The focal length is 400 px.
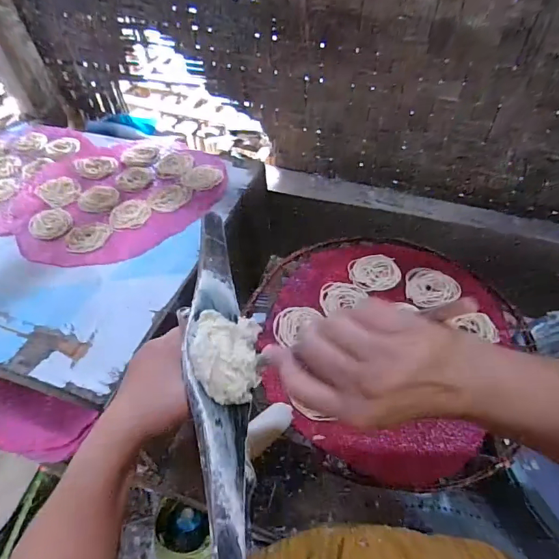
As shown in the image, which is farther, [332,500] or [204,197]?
[204,197]

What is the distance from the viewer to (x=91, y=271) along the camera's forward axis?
2.011ft

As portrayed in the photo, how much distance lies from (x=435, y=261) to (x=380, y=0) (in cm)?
43.4

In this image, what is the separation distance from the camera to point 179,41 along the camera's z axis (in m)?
0.927

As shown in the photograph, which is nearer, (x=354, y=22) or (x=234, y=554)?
(x=234, y=554)

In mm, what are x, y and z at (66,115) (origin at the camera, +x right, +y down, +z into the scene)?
(-609, -456, 1197)

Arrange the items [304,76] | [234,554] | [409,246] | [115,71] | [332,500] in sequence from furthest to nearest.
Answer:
1. [115,71]
2. [304,76]
3. [409,246]
4. [332,500]
5. [234,554]

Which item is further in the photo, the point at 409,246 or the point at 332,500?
the point at 409,246

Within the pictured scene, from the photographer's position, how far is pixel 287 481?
24.12 inches

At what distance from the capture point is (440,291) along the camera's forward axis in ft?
1.939

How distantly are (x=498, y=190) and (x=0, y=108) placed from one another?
1.245 metres

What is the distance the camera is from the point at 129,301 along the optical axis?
0.563 m

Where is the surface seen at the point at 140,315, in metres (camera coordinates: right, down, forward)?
(-0.190, 0.053, 0.547)

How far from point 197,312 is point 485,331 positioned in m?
0.408

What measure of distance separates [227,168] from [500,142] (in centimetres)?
51.9

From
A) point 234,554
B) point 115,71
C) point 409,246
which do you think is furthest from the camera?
point 115,71

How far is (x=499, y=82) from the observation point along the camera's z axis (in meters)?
0.722

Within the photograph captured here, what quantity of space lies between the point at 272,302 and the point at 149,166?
0.386 metres

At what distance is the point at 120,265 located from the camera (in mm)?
620

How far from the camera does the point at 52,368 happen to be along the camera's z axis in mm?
494

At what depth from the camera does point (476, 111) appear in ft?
2.523

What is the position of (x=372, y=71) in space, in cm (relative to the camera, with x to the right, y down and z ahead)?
(17.2, -38.0, 79.6)

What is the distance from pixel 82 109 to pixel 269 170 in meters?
0.599
